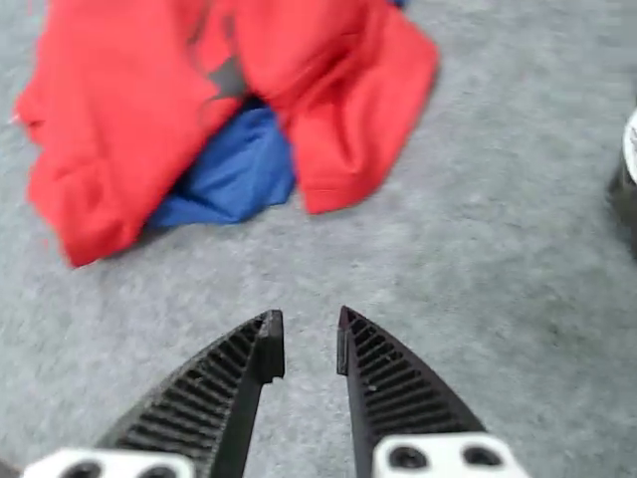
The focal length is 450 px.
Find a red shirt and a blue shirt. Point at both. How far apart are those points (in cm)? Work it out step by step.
Red shirt: pixel (119, 110), depth: about 20.9 cm
Blue shirt: pixel (234, 174), depth: about 21.9 cm
Difference in the image plane: about 5.8 cm
Depth difference = 21.9 - 20.9 = 1.0 cm
Total distance = sqrt(difference in the image plane^2 + depth difference^2) = sqrt(5.8^2 + 1.0^2) = 5.9 cm
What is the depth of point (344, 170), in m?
0.197
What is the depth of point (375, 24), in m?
0.208
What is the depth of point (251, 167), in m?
0.217
